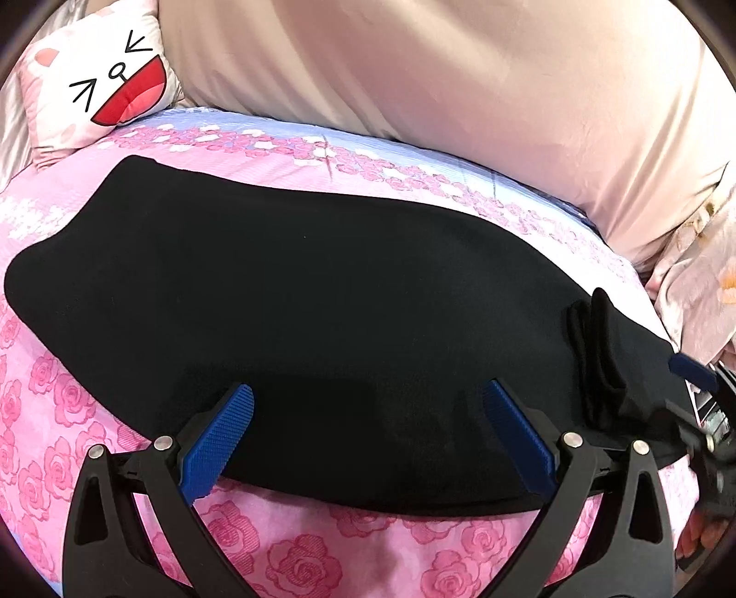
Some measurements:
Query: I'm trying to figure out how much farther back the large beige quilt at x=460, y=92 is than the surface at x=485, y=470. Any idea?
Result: 217 mm.
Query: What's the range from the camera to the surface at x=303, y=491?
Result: 94 mm.
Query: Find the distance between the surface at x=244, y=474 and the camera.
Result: 93 mm.
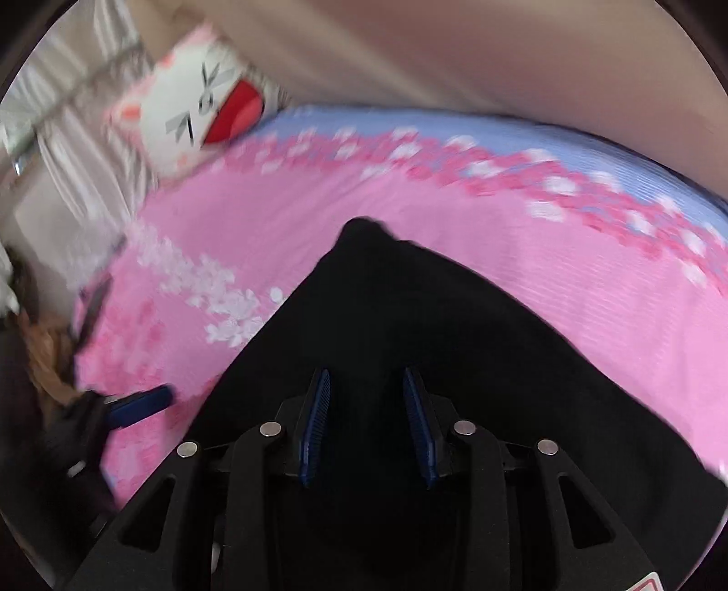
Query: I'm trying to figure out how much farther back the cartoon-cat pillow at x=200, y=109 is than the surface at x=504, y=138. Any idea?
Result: 129 mm.
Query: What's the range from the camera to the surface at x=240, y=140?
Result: 504 mm.
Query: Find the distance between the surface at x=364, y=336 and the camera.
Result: 149 mm.
